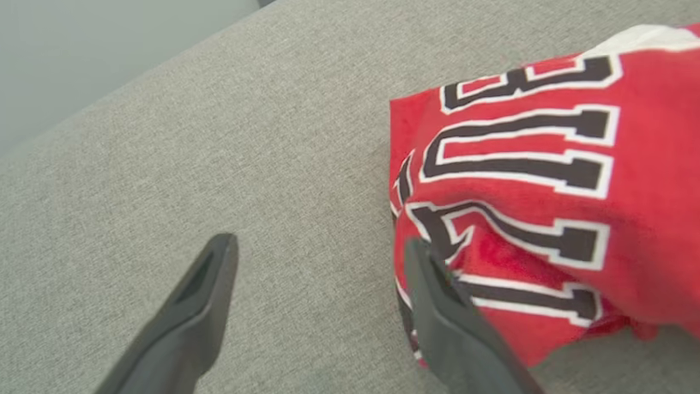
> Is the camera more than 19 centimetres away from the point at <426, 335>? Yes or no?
No
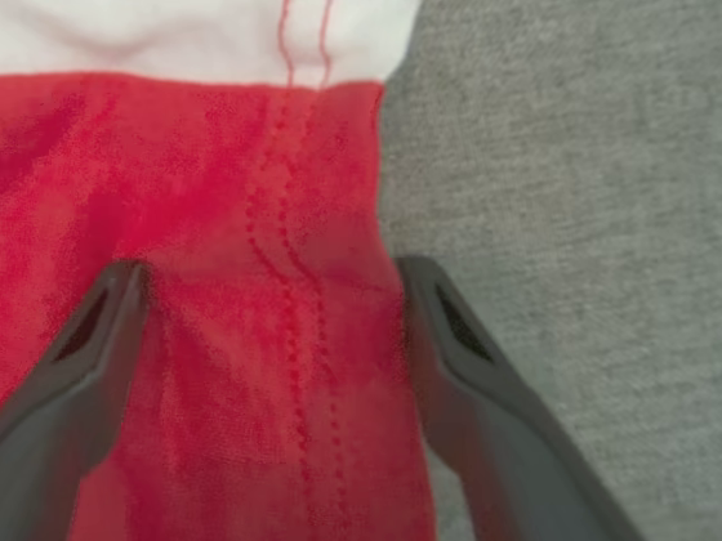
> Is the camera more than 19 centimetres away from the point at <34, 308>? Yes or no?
No
